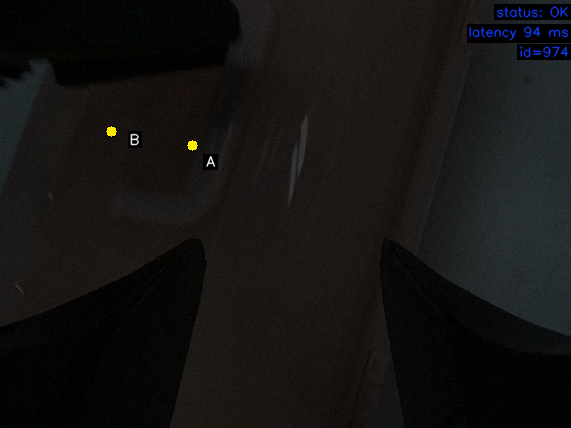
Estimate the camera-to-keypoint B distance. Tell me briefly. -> Keypoint B sits about 9.2 in away.
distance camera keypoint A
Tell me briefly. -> Maybe 8.1 in.
